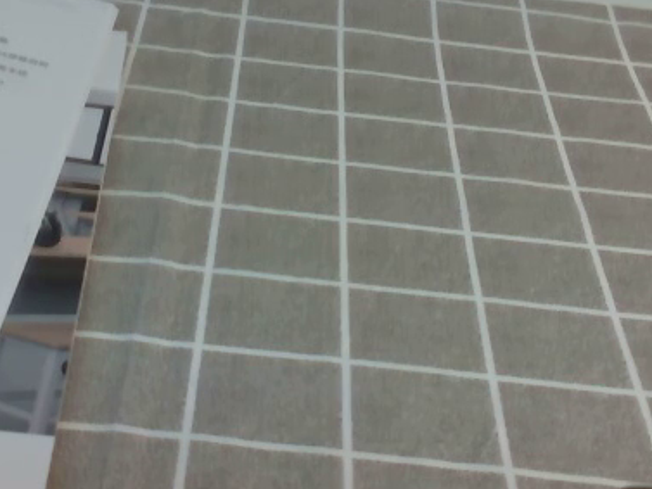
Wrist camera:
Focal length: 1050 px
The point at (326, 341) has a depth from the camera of 34.8 centimetres.
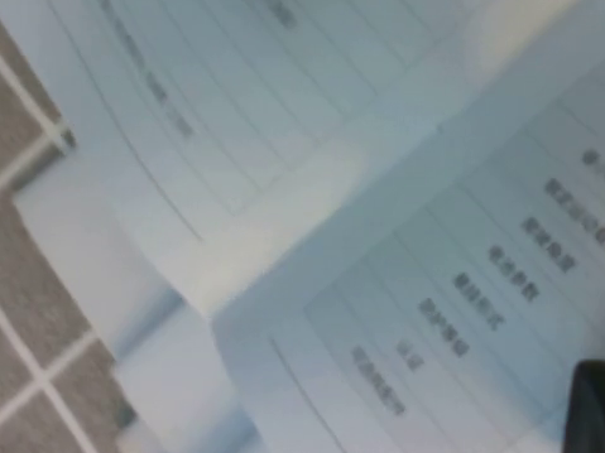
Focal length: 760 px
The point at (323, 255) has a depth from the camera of 16.0 centimetres.
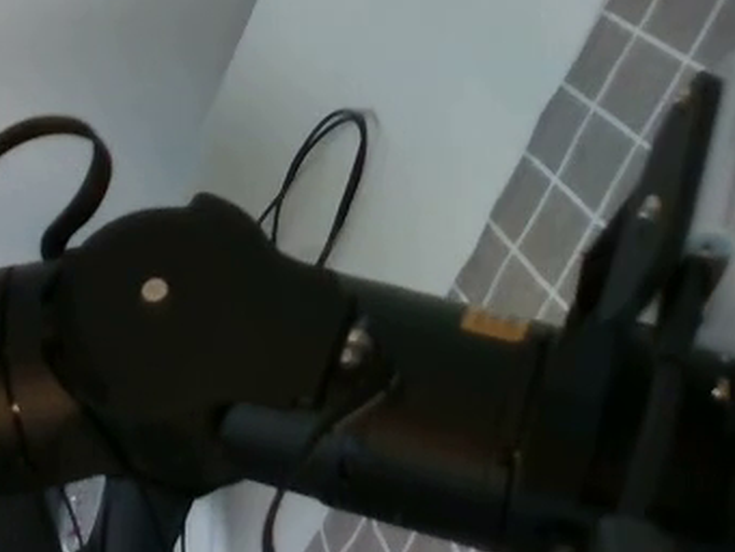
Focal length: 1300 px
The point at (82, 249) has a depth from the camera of 31.3 centimetres.
